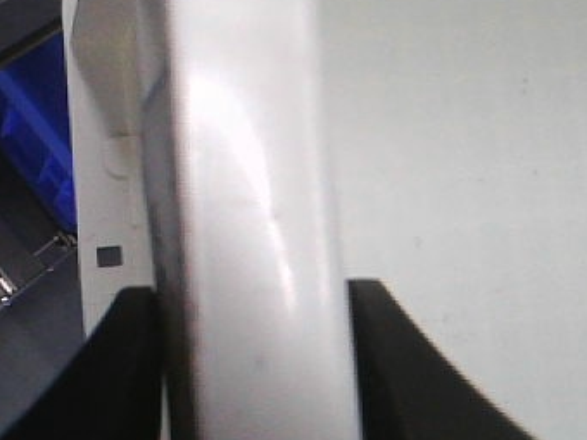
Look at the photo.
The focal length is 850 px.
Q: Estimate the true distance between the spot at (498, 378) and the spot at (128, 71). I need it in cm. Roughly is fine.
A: The distance is about 17 cm.
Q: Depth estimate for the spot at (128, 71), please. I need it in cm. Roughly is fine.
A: Around 28 cm.
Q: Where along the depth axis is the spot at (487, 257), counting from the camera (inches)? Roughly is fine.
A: Maybe 12 in.
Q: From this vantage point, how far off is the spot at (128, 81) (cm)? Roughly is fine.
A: Depth: 28 cm.
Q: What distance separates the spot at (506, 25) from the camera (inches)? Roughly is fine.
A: That's 13 in.
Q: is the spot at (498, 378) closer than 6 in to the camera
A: No
